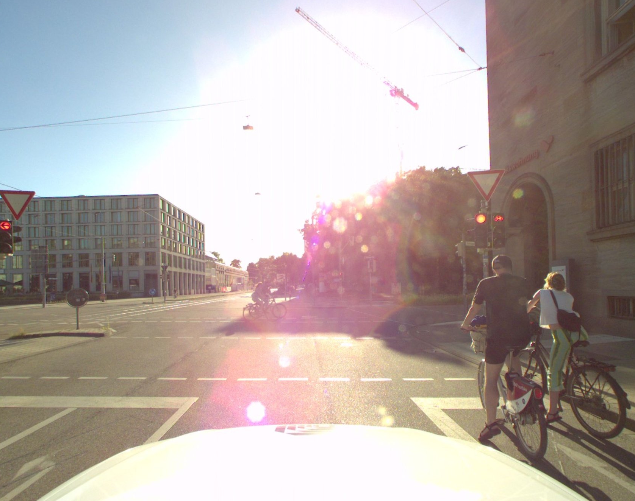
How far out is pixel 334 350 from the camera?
8.86 metres

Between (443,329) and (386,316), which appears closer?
(443,329)

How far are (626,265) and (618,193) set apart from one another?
177cm

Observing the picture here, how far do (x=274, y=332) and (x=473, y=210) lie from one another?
37477 millimetres

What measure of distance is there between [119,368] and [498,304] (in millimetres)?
6604

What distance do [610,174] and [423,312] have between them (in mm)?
11877

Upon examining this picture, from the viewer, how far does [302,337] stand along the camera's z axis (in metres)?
11.1

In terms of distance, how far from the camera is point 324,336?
451 inches

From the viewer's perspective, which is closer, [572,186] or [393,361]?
[393,361]

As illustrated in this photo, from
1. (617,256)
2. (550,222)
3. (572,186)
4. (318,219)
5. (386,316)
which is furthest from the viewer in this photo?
(318,219)

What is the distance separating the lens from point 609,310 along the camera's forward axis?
9.31 meters

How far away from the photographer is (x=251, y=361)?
7.53 metres

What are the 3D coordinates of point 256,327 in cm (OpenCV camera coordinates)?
(-236, 291, 1358)

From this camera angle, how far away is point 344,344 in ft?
32.2

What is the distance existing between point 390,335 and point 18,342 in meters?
10.9

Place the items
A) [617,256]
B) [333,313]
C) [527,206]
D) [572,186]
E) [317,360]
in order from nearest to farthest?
1. [317,360]
2. [617,256]
3. [572,186]
4. [527,206]
5. [333,313]

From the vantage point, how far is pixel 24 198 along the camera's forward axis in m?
8.99

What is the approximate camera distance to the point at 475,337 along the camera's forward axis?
13.6 feet

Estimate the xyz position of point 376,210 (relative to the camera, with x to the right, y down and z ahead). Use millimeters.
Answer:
(6898, -4594, 45614)

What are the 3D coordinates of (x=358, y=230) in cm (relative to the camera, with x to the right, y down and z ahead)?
(500, -231, 4693)

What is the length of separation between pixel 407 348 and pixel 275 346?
3368mm

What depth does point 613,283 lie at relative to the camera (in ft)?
30.1

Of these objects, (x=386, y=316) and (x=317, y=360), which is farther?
(x=386, y=316)
